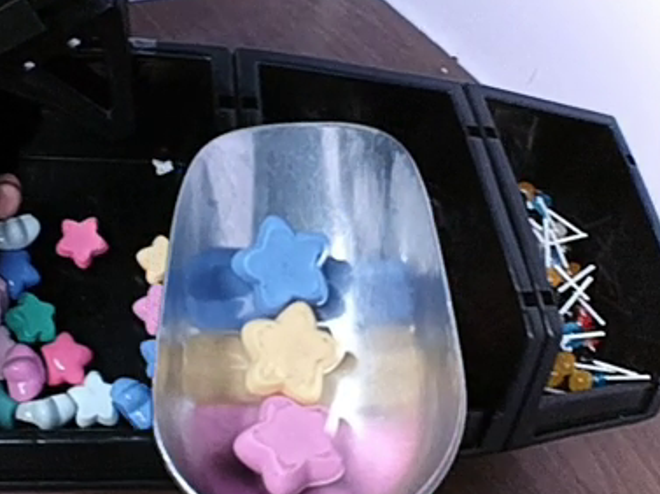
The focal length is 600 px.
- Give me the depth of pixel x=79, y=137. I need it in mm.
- The camera is 278 mm from pixel x=79, y=137.
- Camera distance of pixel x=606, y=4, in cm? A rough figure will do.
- The depth is 51 cm.
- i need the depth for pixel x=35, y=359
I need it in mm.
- Approximately 217 mm.
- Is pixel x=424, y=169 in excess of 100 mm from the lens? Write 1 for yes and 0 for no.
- 1
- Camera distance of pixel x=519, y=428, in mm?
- Pixel x=519, y=428 sits about 252 mm away.
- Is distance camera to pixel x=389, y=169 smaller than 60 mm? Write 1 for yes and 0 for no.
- 0
